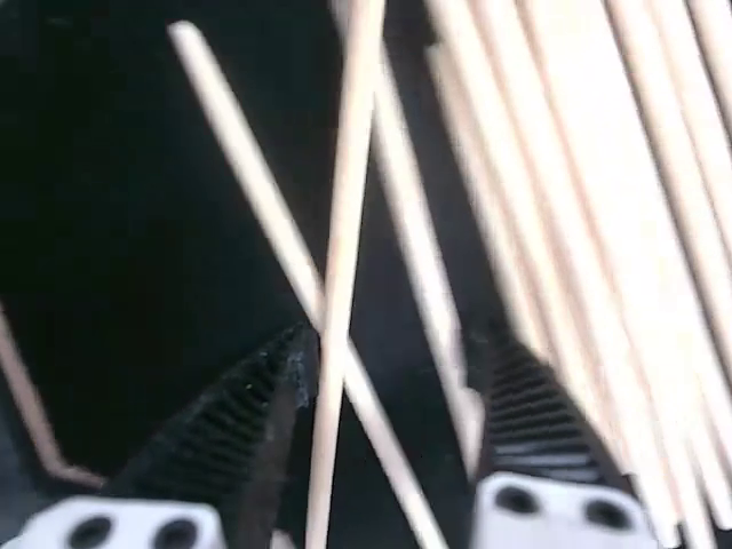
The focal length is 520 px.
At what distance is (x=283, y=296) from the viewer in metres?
0.121

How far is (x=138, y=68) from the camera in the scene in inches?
3.97

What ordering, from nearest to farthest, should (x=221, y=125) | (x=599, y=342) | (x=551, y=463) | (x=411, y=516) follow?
(x=551, y=463) < (x=221, y=125) < (x=599, y=342) < (x=411, y=516)

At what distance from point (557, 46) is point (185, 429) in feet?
0.332

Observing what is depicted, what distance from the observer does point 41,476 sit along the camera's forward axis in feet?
0.450

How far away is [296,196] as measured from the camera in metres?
0.112

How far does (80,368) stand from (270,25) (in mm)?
91

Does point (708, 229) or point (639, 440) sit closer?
point (708, 229)

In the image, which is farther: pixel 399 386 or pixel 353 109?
pixel 399 386

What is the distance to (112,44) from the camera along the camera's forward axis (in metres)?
0.099

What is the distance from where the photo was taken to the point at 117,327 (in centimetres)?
12.2

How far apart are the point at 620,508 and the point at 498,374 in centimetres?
3.5

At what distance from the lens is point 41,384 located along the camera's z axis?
12.7 centimetres

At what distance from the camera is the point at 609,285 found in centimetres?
12.2

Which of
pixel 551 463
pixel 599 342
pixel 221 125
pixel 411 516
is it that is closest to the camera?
pixel 551 463

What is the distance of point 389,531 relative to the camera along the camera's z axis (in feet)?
0.492

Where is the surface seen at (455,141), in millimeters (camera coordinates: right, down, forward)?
(20, -26, 109)

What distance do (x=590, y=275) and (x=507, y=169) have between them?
1.30 inches

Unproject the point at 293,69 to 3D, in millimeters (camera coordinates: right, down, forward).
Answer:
(-13, -39, 102)

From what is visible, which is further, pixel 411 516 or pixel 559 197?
pixel 411 516

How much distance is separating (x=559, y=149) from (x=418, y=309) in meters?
0.047

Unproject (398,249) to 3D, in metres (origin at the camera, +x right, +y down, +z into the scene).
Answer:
(0.009, -0.004, 0.117)
